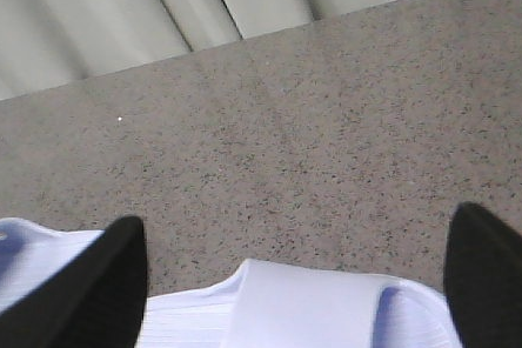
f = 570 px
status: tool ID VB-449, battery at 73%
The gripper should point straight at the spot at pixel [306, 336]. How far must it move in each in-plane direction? In the plane at right angles to the fingers, the tool must move to align with the spot at pixel [306, 336] by 0.5 cm to the right and 14.3 cm down.
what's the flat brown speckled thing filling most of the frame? a stone-like surface
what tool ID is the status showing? The tool ID is VB-449.
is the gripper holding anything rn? nothing clearly gripped
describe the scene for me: A brown speckled surface fills most of the view, with pale vertical panels or folds along the top edge. A pale, whitish item with a curved raised part sits at the bottom, and part of another pale item shows at the left. Two dark, blurry gripper fingers come in from the lower left and right.
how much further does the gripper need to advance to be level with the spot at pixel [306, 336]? The gripper's remaining advance to be level with the spot at pixel [306, 336] is 12.9 cm.
